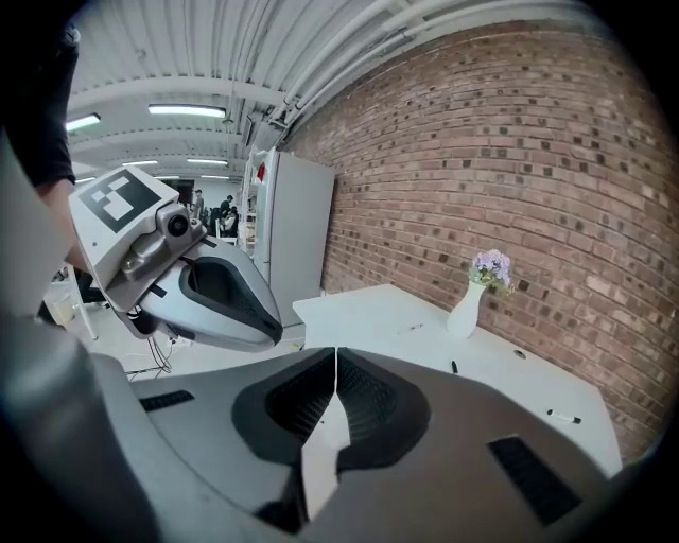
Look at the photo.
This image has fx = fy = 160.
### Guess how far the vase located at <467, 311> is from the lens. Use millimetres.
Measured from the camera, the vase located at <467, 311> is 467 mm away.

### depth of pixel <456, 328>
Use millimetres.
As far as I can tell, pixel <456, 328> is 489 mm from the camera.

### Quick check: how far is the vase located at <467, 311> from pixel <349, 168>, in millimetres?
The estimated distance from pixel <349, 168> to the vase located at <467, 311> is 1343 mm.

